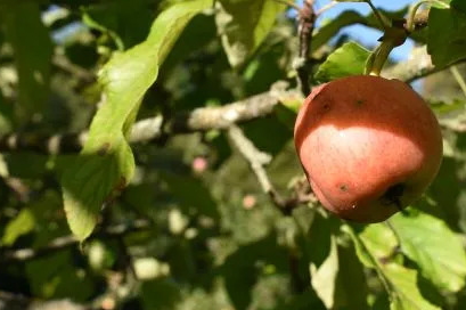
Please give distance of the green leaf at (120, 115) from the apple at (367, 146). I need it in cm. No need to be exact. 11 centimeters
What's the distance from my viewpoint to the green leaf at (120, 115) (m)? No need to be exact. 0.51 meters
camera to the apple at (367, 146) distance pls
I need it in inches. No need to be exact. 19 inches
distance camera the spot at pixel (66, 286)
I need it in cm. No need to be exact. 108 centimeters
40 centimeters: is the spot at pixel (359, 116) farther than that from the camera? Yes
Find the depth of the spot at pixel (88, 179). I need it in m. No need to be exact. 0.50 meters
